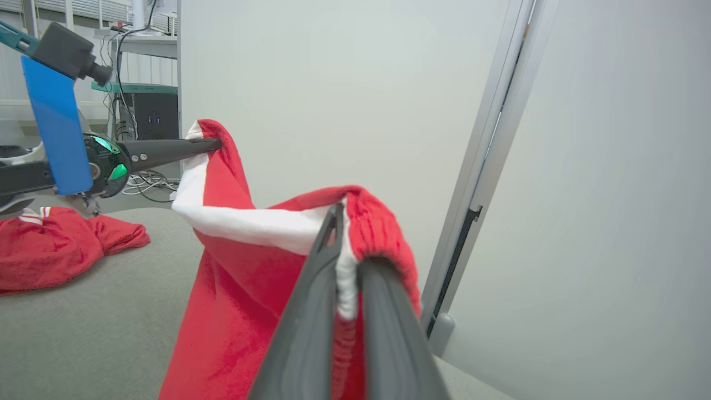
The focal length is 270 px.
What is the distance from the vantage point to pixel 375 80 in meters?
0.568

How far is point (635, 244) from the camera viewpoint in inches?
16.00

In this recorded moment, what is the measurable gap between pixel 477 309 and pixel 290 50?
72.5 cm

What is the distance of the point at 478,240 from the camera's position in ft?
1.730

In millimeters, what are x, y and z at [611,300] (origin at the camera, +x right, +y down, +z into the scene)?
(434, 174, 434)

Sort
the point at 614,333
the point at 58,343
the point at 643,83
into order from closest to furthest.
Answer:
the point at 58,343 < the point at 643,83 < the point at 614,333

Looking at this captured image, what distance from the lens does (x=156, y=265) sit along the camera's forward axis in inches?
16.13

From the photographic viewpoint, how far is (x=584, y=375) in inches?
18.56

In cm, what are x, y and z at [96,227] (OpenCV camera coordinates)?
(-40.9, 4.9, 42.4)

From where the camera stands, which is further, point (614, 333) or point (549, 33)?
point (614, 333)

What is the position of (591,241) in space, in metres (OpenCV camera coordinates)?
(0.396, 0.075, 0.436)

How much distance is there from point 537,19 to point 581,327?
0.514m

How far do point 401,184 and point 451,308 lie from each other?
286mm

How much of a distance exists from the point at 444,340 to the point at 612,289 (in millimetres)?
330

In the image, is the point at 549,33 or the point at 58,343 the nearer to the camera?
the point at 58,343

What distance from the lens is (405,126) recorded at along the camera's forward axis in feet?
1.811

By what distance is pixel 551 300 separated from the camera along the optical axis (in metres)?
0.481

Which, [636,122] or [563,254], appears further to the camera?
[563,254]

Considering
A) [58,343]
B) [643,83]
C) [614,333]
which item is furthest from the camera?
[614,333]

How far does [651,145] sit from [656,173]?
42 mm

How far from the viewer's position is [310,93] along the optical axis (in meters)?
0.656

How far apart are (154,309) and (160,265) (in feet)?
0.324

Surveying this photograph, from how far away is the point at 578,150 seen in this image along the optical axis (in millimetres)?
404
